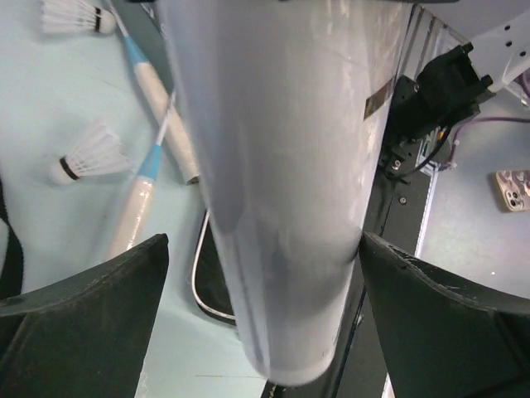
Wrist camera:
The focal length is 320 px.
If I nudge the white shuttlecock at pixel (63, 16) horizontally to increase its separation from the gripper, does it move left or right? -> left
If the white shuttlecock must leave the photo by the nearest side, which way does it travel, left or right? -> left
